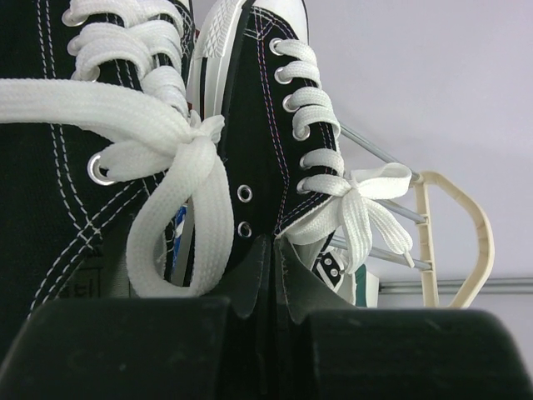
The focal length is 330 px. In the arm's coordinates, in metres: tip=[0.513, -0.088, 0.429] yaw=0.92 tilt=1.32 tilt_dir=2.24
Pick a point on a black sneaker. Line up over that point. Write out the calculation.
Black sneaker: at (60, 216)
Where the gripper would land: (272, 242)
Offset right in the picture: about -0.085 m
Offset up in the picture: about -0.008 m (as if seen from straight overhead; perspective puts the point's pixel above the landing spot)
Picture right, in the arm's axes = (cos(yaw), sin(yaw)) = (cos(0.92), sin(0.92)) = (0.606, 0.796)
Picture up, in the arm's axes = (-sin(yaw), cos(yaw)) = (-0.796, 0.606)
Move = offset right * picture right + offset up * picture up = -0.085 * (0.606, 0.796) + (-0.008) * (-0.796, 0.606) = (-0.045, -0.073) m
Goal = tip + move = (0.513, -0.088) + (-0.045, -0.073) = (0.468, -0.161) m
Length of the move = sqrt((-0.045)^2 + (-0.073)^2) = 0.086 m
Lined up to begin with (within 0.02 m)? 0.086 >= 0.02, so no
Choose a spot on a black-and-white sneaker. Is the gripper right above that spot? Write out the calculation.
Black-and-white sneaker: at (256, 75)
Where the gripper would land: (272, 242)
Offset right in the picture: about -0.021 m
Offset up in the picture: about 0.075 m
Picture right, in the arm's axes = (cos(yaw), sin(yaw)) = (cos(0.92), sin(0.92)) = (0.606, 0.796)
Picture up, in the arm's axes = (-sin(yaw), cos(yaw)) = (-0.796, 0.606)
Move = offset right * picture right + offset up * picture up = -0.021 * (0.606, 0.796) + 0.075 * (-0.796, 0.606) = (-0.072, 0.029) m
Goal = tip + move = (0.513, -0.088) + (-0.072, 0.029) = (0.441, -0.059) m
Length of the move = sqrt((-0.072)^2 + 0.029^2) = 0.078 m
Lined up (within 0.02 m)? 0.078 >= 0.02, so no
